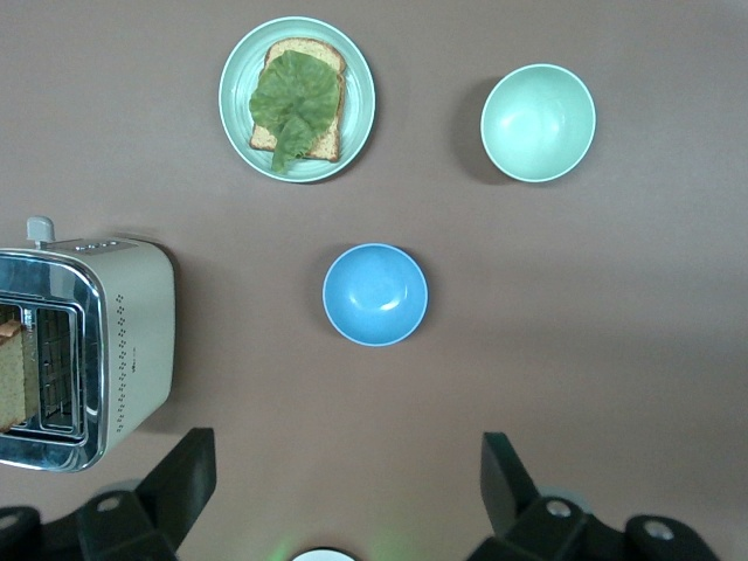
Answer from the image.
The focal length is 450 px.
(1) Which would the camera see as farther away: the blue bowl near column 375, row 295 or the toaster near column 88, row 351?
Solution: The blue bowl is the more distant one.
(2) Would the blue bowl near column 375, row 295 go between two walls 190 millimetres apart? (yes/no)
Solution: Yes.
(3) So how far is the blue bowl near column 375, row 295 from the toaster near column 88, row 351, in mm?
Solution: It comes to 346 millimetres.
